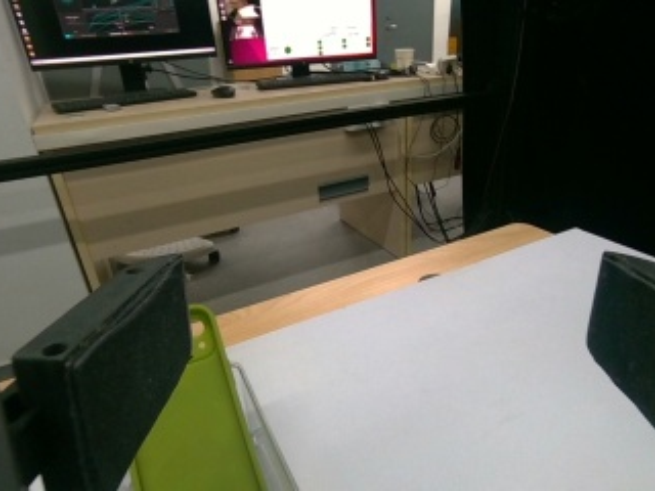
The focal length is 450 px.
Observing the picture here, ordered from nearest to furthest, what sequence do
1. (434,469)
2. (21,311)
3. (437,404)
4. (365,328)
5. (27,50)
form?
(434,469)
(437,404)
(365,328)
(21,311)
(27,50)

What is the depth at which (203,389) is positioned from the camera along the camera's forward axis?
1.024 ft

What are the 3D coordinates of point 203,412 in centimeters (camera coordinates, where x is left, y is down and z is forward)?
(8.5, 11.4, 30.6)

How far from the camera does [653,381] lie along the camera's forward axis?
0.247 ft

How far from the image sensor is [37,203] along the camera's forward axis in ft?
3.991

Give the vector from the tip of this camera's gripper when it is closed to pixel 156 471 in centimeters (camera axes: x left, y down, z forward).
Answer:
(12.3, 13.8, 17.4)

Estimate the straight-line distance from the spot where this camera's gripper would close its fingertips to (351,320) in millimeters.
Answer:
384

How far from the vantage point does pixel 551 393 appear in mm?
373

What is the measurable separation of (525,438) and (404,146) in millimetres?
1437

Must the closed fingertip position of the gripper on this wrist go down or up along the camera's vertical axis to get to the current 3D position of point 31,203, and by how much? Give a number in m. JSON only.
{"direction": "up", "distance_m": 0.120}

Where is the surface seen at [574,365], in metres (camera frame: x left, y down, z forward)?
(-0.229, 0.111, 0.403)

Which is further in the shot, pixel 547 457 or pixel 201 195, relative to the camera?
pixel 201 195

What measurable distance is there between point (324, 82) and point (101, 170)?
0.805m

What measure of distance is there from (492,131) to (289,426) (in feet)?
4.341

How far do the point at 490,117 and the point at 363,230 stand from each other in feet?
2.766

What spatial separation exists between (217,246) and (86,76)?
2.864 feet

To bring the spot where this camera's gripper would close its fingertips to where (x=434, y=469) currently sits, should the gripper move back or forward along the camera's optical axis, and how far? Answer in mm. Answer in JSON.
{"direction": "forward", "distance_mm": 205}

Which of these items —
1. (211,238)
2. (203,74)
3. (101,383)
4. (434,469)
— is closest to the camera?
(101,383)

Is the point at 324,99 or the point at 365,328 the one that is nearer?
the point at 365,328

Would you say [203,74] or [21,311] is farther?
[203,74]

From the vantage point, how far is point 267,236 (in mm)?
2181

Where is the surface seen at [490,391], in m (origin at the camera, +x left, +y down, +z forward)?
(-0.142, 0.127, 0.381)

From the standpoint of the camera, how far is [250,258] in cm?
197.6

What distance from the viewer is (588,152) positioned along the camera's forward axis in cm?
135.5

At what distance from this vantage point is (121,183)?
1311mm

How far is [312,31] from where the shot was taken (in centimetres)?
168.6

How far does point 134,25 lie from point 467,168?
1233mm
